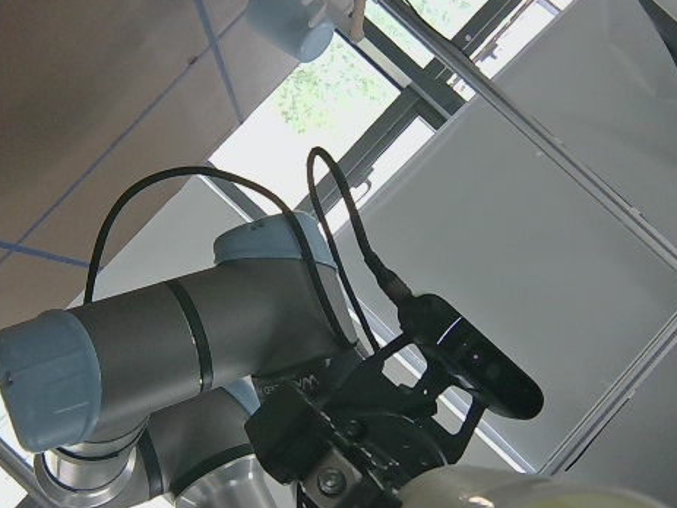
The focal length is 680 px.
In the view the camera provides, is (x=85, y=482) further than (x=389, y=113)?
No

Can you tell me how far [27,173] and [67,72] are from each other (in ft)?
0.50

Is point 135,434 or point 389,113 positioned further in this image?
point 389,113

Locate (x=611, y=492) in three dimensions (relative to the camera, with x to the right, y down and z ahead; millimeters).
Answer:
(65, 57, 161)

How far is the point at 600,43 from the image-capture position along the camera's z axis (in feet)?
9.27

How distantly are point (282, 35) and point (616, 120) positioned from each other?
2.38 m

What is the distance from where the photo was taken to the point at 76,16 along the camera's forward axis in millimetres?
666

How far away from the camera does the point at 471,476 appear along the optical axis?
20.3cm

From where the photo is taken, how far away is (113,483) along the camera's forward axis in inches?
21.05

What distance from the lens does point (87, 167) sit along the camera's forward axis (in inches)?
36.67

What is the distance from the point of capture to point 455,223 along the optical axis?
8.671 feet

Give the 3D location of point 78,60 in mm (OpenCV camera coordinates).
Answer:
(-275, -204, 724)

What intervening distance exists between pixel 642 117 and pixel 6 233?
2625mm

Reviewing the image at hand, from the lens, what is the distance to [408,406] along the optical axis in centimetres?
36.2

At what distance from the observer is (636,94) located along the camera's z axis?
9.285ft

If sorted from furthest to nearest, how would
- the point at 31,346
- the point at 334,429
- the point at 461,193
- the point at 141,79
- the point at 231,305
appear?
the point at 461,193 → the point at 141,79 → the point at 231,305 → the point at 31,346 → the point at 334,429

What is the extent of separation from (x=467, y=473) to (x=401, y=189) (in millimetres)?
2454

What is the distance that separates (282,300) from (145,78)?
1.783ft

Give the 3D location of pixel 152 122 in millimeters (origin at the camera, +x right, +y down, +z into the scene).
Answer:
(-271, -192, 999)

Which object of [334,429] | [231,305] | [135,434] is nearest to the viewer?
[334,429]

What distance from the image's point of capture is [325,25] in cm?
77.3

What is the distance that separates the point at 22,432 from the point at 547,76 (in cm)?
275.7

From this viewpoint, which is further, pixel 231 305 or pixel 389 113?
pixel 389 113
